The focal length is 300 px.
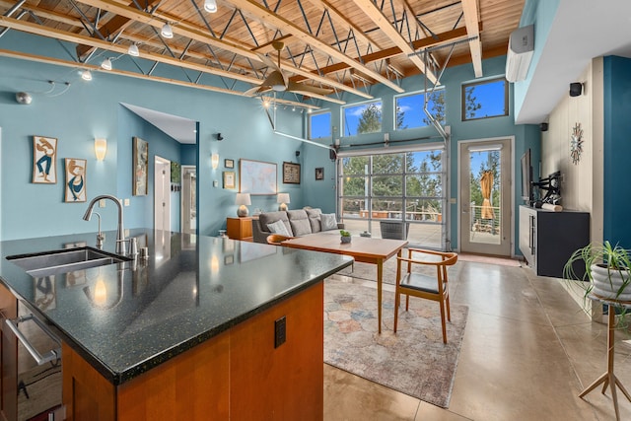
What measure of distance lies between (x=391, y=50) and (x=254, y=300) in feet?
15.3

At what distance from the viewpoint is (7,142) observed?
3777mm

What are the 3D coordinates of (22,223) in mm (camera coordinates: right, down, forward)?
(-3909, 171, 3957)

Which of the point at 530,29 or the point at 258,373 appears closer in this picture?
the point at 258,373

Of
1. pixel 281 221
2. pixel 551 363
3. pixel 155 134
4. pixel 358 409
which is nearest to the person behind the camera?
pixel 358 409

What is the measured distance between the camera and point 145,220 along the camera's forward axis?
20.5ft

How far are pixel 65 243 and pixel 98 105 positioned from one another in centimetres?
348

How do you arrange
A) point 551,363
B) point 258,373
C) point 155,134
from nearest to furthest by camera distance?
point 258,373
point 551,363
point 155,134

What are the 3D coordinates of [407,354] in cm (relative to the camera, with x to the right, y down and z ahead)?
(75, 117, 241)

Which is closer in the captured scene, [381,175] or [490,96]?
[490,96]

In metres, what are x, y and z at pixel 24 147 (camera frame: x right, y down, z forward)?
(-3.85, -0.83, 3.92)

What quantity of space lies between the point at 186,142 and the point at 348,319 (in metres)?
7.13

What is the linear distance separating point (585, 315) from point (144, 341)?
414 cm

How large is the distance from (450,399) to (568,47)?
3.24 m

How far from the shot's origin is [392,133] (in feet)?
24.0

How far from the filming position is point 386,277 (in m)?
4.53

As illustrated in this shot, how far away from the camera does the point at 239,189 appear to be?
23.0 ft

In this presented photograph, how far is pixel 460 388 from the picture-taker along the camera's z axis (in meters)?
2.01

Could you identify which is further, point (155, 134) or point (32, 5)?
point (155, 134)

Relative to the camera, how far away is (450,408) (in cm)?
183

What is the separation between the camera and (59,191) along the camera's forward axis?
4.27 m

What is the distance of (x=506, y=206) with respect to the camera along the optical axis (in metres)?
6.07

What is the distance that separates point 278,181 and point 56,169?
4649 mm
